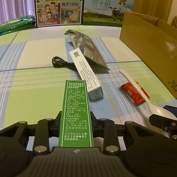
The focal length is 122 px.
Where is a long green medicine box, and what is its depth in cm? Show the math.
Location: (76, 109)
Endpoints: (61, 113), (90, 113)
Size in the image = 90 - 61 = 29 px
True size: about 2.8 cm
Distance from the camera = focal length * true size / size in the image = 122 * 2.8 / 29 = 11.8 cm
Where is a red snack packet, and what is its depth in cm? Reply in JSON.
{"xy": [131, 92], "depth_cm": 24.9}
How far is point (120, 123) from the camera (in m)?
0.209
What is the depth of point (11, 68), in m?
0.308
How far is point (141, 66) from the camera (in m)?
0.347
